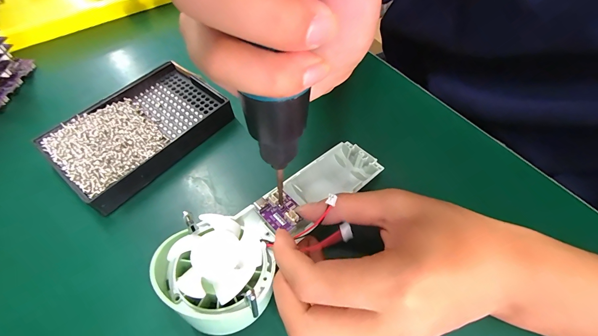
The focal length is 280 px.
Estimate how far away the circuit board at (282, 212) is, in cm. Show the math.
Opposite edges: (268, 193), (295, 230)
Real size ≈ 3.1 cm
Size in pixels = √((295 − 268)² + (230 − 193)²) = 46 px
Depth = focal length × real size ÷ size in pixels = 280 × 3.1 ÷ 46 = 18.9 cm
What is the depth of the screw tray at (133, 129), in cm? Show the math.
Opposite edges: (65, 181), (199, 77)
Real size ≈ 15.2 cm
Size in pixels = √((199 − 65)² + (181 − 77)²) = 170 px
Depth = focal length × real size ÷ size in pixels = 280 × 15.2 ÷ 170 = 25.0 cm
